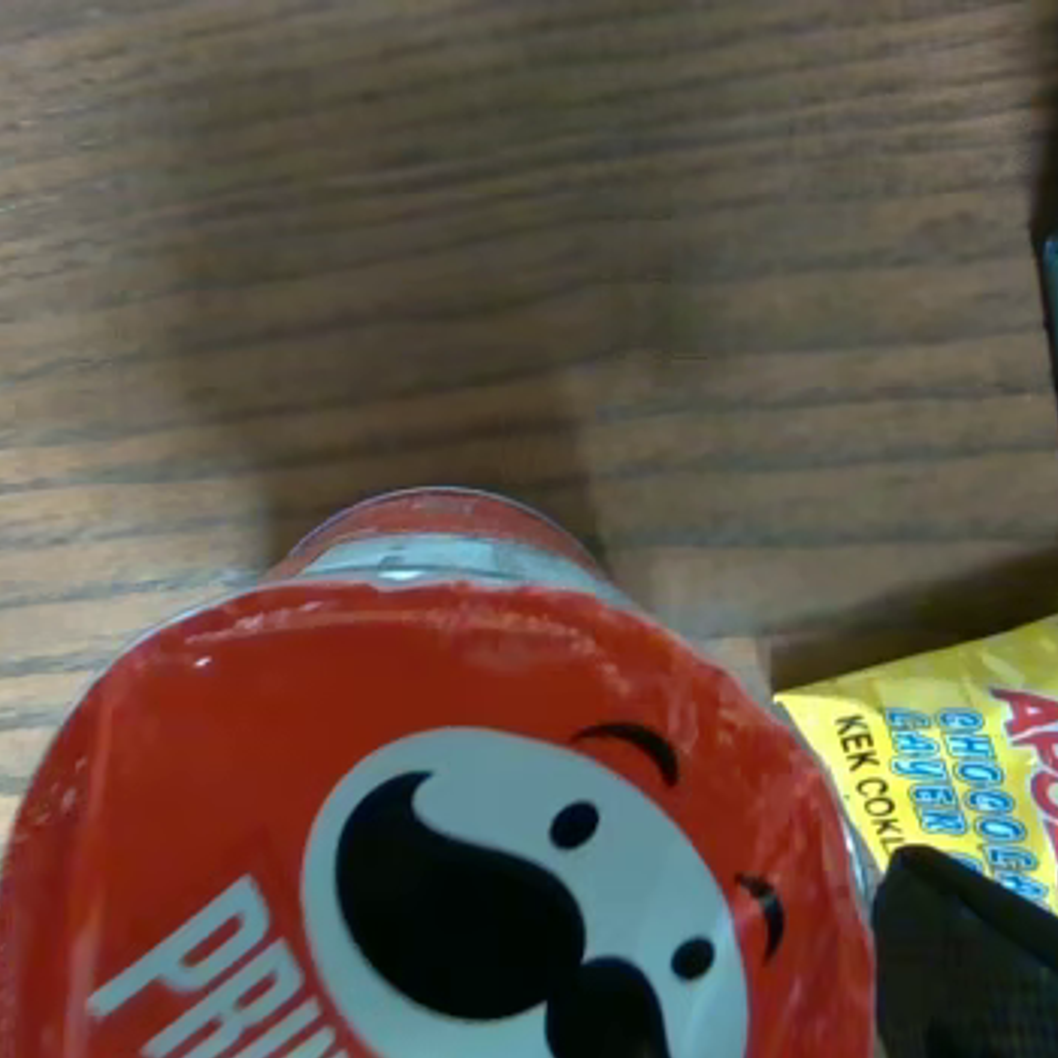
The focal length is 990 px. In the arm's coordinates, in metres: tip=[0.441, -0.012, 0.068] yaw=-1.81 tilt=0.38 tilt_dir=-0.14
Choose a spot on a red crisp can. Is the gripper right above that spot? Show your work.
Red crisp can: at (424, 847)
Spot straight below the gripper: (399, 893)
Gap right in the image: about 0.003 m
Gap up in the image: about 0.014 m
Image right, in the arm's axes = (cos(yaw), sin(yaw)) = (cos(-1.81), sin(-1.81)) = (-0.237, -0.972)
Image up, in the arm's axes = (-sin(yaw), cos(yaw)) = (0.972, -0.237)
Move = gap right * image right + gap up * image up = 0.003 * (-0.237, -0.972) + 0.014 * (0.972, -0.237) = (0.013, -0.006) m
Goal = tip + move = (0.441, -0.012) + (0.013, -0.006) = (0.454, -0.018) m
Length of the move = sqrt(0.013^2 + (-0.006)^2) = 0.014 m
Lined up (within 0.02 m)? 0.014 < 0.02, so yes
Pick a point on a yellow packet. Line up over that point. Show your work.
Yellow packet: at (950, 736)
Spot straight below the gripper: (399, 893)
Gap right in the image: about 0.081 m
Gap up in the image: about 0.002 m
Image right, in the arm's axes = (cos(yaw), sin(yaw)) = (cos(-1.81), sin(-1.81)) = (-0.237, -0.972)
Image up, in the arm's axes = (-sin(yaw), cos(yaw)) = (0.972, -0.237)
Move = gap right * image right + gap up * image up = 0.081 * (-0.237, -0.972) + 0.002 * (0.972, -0.237) = (-0.017, -0.079) m
Goal = tip + move = (0.441, -0.012) + (-0.017, -0.079) = (0.424, -0.091) m
Length of the move = sqrt((-0.017)^2 + (-0.079)^2) = 0.081 m
Already lined up (within 0.02 m)? 0.081 >= 0.02, so no
